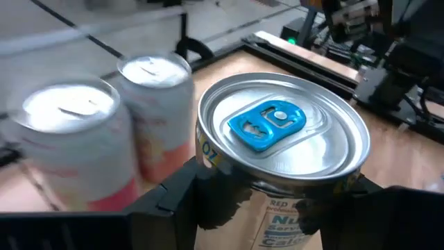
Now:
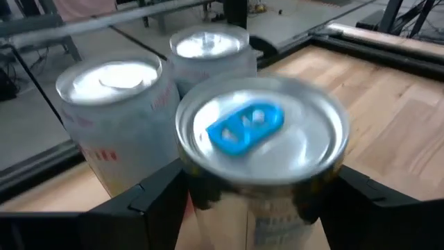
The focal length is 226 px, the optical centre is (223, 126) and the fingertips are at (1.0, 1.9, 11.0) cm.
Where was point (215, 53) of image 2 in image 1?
[162, 82]
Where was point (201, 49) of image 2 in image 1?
[148, 76]
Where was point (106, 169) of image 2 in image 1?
[62, 185]
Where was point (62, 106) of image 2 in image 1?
[20, 131]
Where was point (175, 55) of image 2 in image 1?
[123, 78]
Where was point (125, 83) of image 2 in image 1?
[82, 108]
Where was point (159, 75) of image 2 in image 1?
[117, 102]
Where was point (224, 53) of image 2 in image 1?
[170, 84]
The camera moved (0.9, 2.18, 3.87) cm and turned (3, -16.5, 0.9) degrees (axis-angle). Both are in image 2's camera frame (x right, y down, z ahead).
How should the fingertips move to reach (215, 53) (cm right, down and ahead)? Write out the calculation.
Same point in image 1: (162, 82)
Lens distortion: small
With the camera's turn undone = (162, 82) rotated by (-3, 16.5, -0.9) degrees = (228, 96)
Parallax in y = 96 - 53 = 43 px
Pixels from centre = 96 - 126 = -30 px
Depth = (focal length × move down - pixels from centre × move ahead) / parallax = (226 × 2.18 - (-30) × 3.87) / 43 = (492.68 - (-116.1)) / 43 = 608.78 / 43 = 14.2 cm
Right of the camera = (x - centre x) × depth / focal length = (215 - 223) × 14.2 / 226 = -0.5 cm
Down from the camera = (y - centre y) × depth / focal length = (53 - 126) × 14.2 / 226 = -4.6 cm
Offset = (right, down, depth) - fingertips = (-0.5, -4.6, 14.2) - (1.0, 1.9, 11.0) = (-1.5, -6.5, 3.2) cm
Between the fingers? no
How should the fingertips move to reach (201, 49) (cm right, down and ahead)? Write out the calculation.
Same point in image 1: (148, 76)
Lens distortion: small
With the camera's turn undone = (148, 76) rotated by (-3, 16.5, -0.9) degrees = (215, 91)
Parallax in y = 91 - 49 = 42 px
Pixels from centre = 91 - 126 = -35 px
Depth = (focal length × move down - pixels from centre × move ahead) / parallax = (226 × 2.18 - (-35) × 3.87) / 42 = (492.68 - (-135.45)) / 42 = 628.13 / 42 = 15.0 cm
Right of the camera = (x - centre x) × depth / focal length = (201 - 223) × 15.0 / 226 = -1.5 cm
Down from the camera = (y - centre y) × depth / focal length = (49 - 126) × 15.0 / 226 = -5.1 cm
Offset = (right, down, depth) - fingertips = (-1.5, -5.1, 15.0) - (1.0, 1.9, 11.0) = (-2.5, -7.0, 4.0) cm
Between the fingers? no
